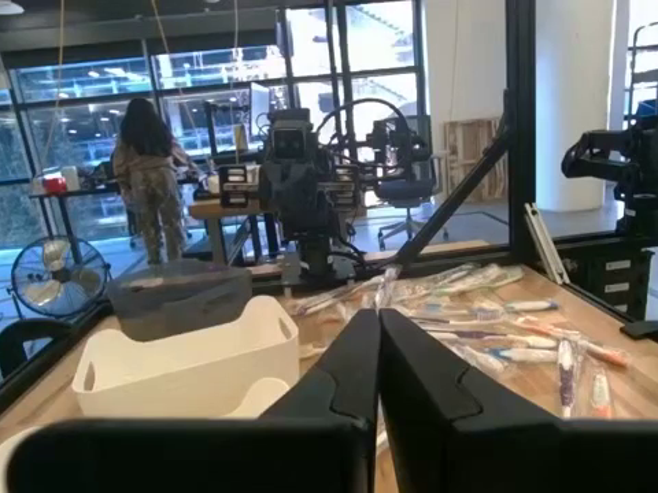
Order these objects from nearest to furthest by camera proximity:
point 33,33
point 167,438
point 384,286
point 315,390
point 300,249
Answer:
point 167,438 < point 315,390 < point 384,286 < point 300,249 < point 33,33

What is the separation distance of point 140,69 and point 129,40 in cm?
25.5

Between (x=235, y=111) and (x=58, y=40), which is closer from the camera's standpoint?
(x=235, y=111)

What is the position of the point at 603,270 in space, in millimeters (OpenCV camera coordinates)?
(491, 43, 772)

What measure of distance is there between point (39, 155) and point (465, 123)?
13.141 feet

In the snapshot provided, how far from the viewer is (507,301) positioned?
2.016ft

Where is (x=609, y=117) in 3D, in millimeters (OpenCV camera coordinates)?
(2356, -1088, 3633)

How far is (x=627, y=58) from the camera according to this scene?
358.3 centimetres

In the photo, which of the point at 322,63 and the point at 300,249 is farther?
the point at 322,63

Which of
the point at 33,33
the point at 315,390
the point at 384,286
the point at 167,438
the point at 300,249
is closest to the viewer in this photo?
the point at 167,438

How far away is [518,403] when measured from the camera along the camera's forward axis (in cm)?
6.1

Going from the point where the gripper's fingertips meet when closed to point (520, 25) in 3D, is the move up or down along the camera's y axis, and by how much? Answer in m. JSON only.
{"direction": "up", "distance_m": 0.363}

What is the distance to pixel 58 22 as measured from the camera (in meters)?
4.015

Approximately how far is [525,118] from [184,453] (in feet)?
2.576

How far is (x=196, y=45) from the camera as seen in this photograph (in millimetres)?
4057

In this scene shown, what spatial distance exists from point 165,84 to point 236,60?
68.9 centimetres

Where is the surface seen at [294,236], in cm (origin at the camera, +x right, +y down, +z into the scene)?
(-5.7, -1.7, 73.1)

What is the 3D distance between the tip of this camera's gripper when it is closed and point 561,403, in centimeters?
36.3

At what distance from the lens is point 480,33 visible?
13.171 ft

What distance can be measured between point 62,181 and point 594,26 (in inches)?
180.23

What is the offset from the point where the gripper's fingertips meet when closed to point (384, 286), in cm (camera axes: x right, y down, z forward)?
(7.3, 4.3, 57.6)

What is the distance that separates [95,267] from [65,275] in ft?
0.684

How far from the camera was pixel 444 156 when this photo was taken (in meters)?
4.235

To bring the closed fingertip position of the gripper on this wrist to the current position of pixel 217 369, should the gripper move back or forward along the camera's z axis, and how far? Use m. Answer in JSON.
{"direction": "forward", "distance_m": 0.273}

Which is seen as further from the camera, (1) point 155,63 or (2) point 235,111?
(1) point 155,63

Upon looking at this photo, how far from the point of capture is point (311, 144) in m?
0.592

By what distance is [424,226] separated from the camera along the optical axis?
0.762 m
